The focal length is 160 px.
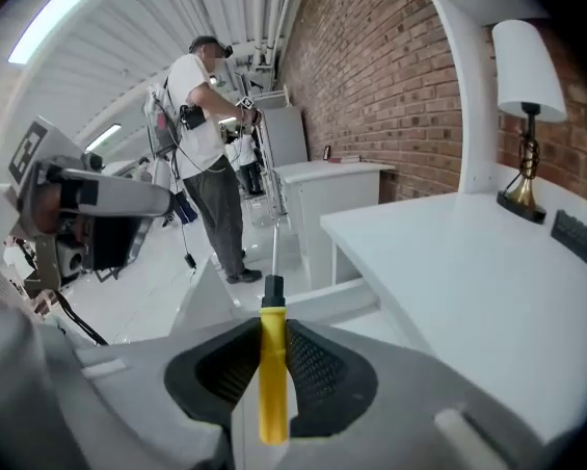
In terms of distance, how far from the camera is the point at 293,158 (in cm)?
207.2

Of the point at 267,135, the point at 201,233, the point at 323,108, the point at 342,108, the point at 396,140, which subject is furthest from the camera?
the point at 201,233

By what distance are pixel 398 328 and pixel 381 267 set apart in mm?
203

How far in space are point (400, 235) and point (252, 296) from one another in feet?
3.622

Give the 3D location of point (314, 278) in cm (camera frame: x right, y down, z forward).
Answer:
(14.4, 29.2, 104.6)

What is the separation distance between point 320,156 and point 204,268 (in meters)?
1.954

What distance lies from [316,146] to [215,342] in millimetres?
2161

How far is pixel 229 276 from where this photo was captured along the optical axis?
119.7 centimetres

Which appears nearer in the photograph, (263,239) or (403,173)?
(403,173)

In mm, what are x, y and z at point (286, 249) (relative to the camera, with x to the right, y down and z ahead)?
(-73, 142, 1589)

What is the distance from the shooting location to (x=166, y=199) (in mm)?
112

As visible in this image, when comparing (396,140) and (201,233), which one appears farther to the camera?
(201,233)

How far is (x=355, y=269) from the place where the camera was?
11.06 inches

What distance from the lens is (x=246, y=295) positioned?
1.098 metres

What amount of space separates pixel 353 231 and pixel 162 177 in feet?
0.908

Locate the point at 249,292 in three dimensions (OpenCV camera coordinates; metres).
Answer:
(-0.330, 0.442, 1.122)

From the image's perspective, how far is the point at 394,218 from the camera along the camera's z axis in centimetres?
20.5

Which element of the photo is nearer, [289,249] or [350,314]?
[350,314]

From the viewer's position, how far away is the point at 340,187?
31.18 inches

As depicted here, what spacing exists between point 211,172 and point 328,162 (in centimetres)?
92.2

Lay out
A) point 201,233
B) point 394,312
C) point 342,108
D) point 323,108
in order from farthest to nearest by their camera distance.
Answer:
point 201,233
point 323,108
point 342,108
point 394,312

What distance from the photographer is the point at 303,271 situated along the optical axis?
1260 mm

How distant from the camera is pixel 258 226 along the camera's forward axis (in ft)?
7.232
